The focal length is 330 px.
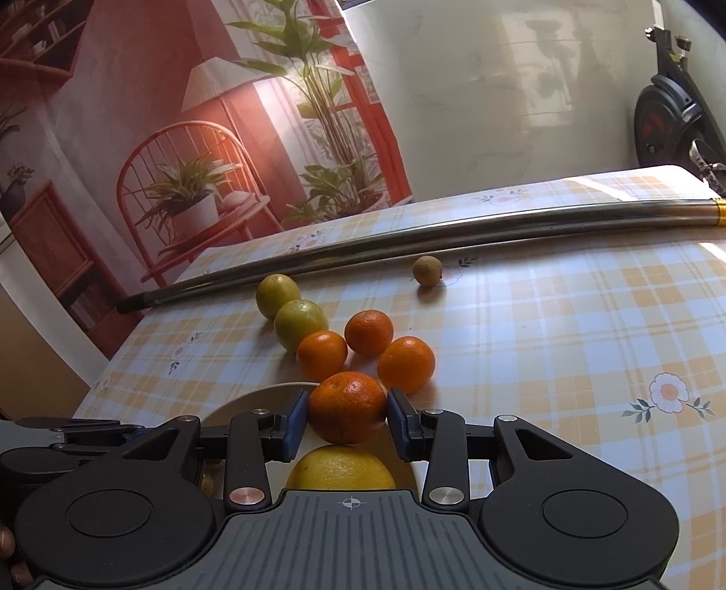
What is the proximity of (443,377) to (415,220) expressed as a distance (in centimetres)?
24.6

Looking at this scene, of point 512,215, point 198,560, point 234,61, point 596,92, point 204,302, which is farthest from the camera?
point 596,92

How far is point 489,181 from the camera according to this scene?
123.8 cm

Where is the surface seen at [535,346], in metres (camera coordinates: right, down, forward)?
(0.130, 0.019, 0.208)

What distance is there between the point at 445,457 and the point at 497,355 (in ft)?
0.55

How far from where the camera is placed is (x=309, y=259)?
1.264ft

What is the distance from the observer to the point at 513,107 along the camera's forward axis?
1001 mm

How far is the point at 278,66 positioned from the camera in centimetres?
79.1

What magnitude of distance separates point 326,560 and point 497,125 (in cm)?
142.5

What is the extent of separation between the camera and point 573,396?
170 mm

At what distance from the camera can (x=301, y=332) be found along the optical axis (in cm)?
27.4

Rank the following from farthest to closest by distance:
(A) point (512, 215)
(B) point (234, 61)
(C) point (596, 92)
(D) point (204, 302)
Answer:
(C) point (596, 92) > (B) point (234, 61) > (D) point (204, 302) > (A) point (512, 215)

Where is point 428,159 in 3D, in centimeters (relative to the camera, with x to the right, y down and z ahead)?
(32.8, -64.3, 123.7)

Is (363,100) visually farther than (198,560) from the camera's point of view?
Yes

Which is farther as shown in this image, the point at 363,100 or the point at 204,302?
the point at 363,100

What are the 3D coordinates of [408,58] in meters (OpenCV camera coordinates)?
(0.229, -0.970, 0.977)

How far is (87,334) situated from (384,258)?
101.4 cm

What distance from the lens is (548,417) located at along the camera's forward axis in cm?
16.9

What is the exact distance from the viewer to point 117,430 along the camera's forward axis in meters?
0.19

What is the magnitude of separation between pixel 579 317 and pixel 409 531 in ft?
0.74

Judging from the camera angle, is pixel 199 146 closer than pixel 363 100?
Yes

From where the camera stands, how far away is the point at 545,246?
0.907 ft

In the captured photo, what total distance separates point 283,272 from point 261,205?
663mm
